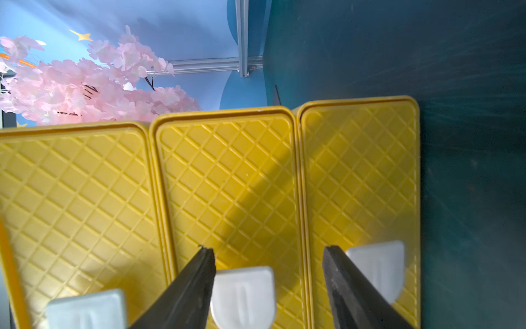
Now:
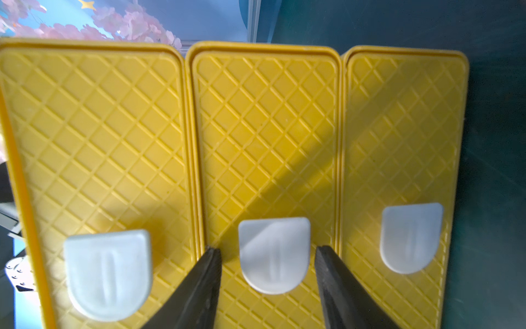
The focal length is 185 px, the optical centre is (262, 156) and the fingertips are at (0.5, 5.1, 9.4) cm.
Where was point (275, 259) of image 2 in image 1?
[243, 306]
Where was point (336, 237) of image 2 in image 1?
[305, 278]
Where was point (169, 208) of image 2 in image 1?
[143, 265]
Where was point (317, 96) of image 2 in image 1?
[274, 150]
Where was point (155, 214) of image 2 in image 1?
[130, 271]
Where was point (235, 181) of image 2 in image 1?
[204, 234]
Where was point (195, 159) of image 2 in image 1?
[164, 218]
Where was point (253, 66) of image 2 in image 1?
[211, 130]
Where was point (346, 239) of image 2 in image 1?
[315, 278]
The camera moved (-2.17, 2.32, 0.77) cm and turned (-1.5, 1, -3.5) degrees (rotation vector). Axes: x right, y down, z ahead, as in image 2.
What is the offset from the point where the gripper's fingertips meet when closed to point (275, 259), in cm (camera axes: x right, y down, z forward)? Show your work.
Match in image 1: (243, 306)
Lens distortion: small
Without the rotation = (243, 306) rotated by (1.5, -1, 3.5) degrees = (231, 297)
Shift in x = 231 − 275 = -44 px
Pixels from centre = 231 − 262 = -31 px
Depth = (focal length × move right − pixels from centre × move ahead) ÷ shift = (185 × (-2.17) − (-31) × 0.77) ÷ (-44) = (-401.45 − (-23.87)) ÷ (-44) = -377.58 ÷ (-44) = 8.6 cm
Right of the camera ≈ 0.6 cm
Down from the camera ≈ 4.5 cm
Offset = (right, down, depth) − fingertips = (0.6, 4.5, 8.6) − (0.5, 5.1, 9.4) = (0.1, -0.6, -0.8) cm
Between the fingers? yes
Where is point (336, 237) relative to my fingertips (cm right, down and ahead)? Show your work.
Match in image 1: (305, 278)
Lens distortion: small
Without the rotation = (305, 278) rotated by (1.5, -1, 3.5) degrees = (294, 273)
Shift in x = 294 − 336 = -42 px
Pixels from centre = 294 − 262 = 32 px
Depth = (focal length × move right − pixels from centre × move ahead) ÷ shift = (185 × (-2.17) − 32 × 0.77) ÷ (-42) = (-401.45 − 24.64) ÷ (-42) = -426.09 ÷ (-42) = 10.1 cm
Right of the camera ≈ 4.1 cm
Down from the camera ≈ 4.1 cm
Offset = (right, down, depth) − fingertips = (4.1, 4.1, 10.1) − (0.5, 5.1, 9.4) = (3.6, -1.0, 0.7) cm
Between the fingers? maybe
